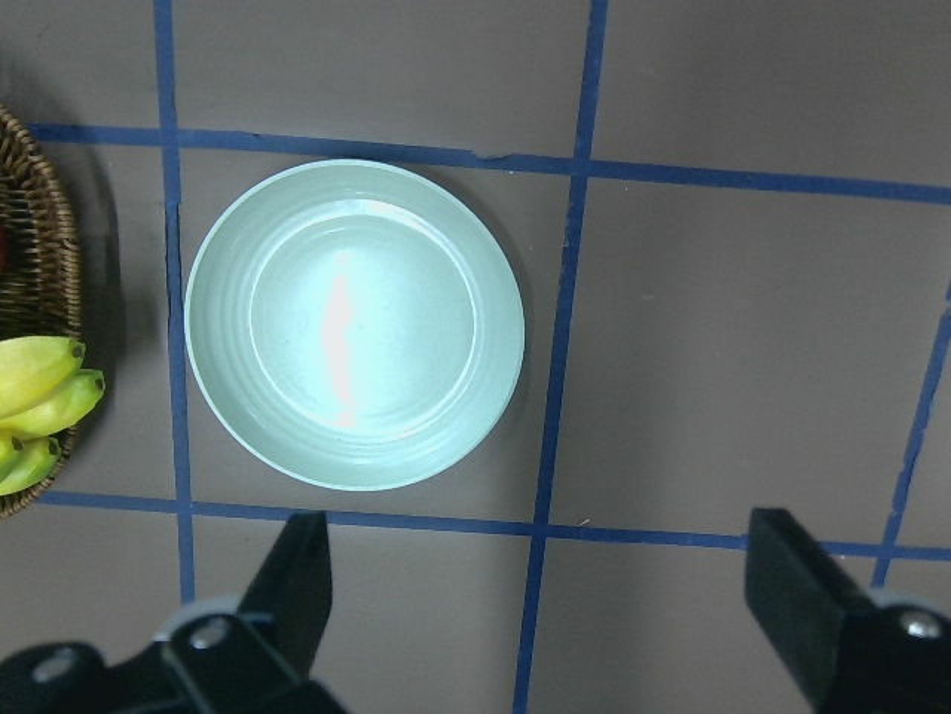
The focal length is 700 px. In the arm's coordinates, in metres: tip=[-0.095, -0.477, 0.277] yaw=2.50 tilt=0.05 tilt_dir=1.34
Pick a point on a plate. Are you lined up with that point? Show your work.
Plate: at (354, 320)
Going straight down, the gripper lands at: (506, 309)
Offset right in the picture ≈ -0.092 m
Offset up in the picture ≈ -0.007 m
Picture right, in the arm's axes = (cos(yaw), sin(yaw)) = (cos(2.50), sin(2.50)) = (-0.801, 0.598)
Picture up, in the arm's axes = (-sin(yaw), cos(yaw)) = (-0.598, -0.801)
Move = offset right × picture right + offset up × picture up = -0.092 × (-0.801, 0.598) + (-0.007) × (-0.598, -0.801) = (0.078, -0.049) m
Goal = tip + move = (-0.095, -0.477) + (0.078, -0.049) = (-0.017, -0.526) m
Distance to move = √(0.078² + (-0.049)²) = 0.092 m
Lined up (within 0.02 m)? 0.092 ≥ 0.02, so no
